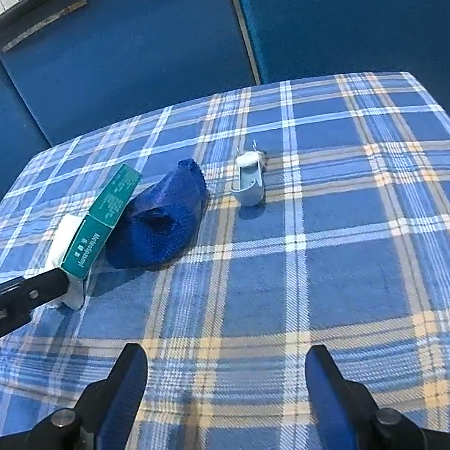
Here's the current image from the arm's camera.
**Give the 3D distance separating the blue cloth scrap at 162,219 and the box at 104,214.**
Approx. 0.039 metres

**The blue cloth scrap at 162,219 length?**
Approx. 0.089 metres

